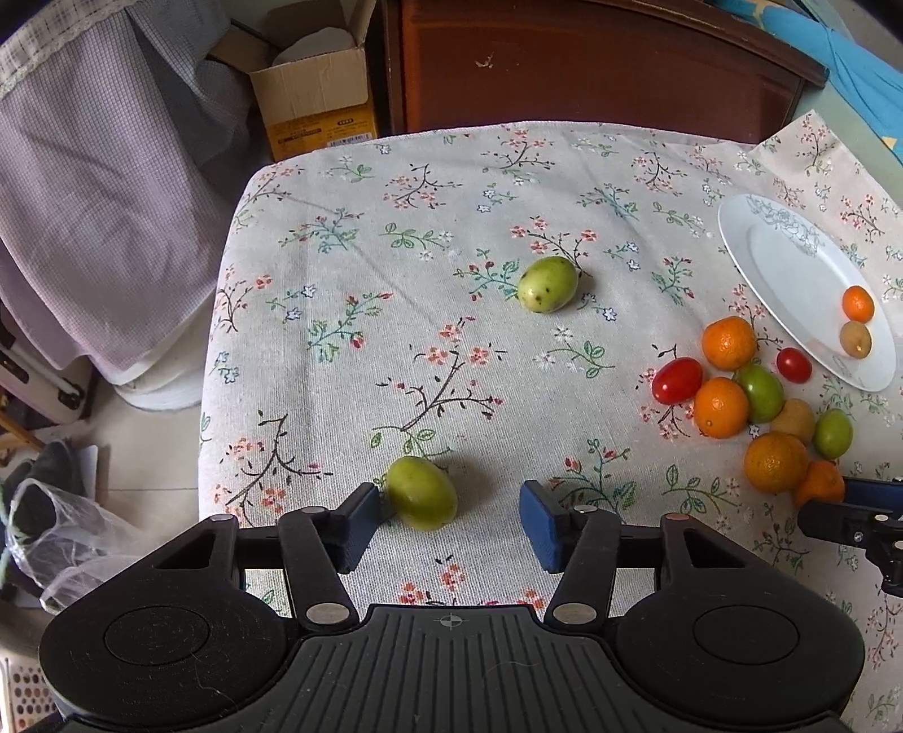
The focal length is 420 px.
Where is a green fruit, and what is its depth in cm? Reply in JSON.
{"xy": [421, 492], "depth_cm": 14.9}
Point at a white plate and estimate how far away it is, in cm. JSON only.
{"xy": [788, 260], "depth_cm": 25.3}
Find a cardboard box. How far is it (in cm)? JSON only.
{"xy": [315, 102], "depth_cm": 35.5}
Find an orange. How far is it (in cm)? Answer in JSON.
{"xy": [719, 403], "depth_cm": 16.6}
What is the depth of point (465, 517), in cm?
16.3
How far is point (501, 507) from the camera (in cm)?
16.6
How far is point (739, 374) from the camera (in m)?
0.181
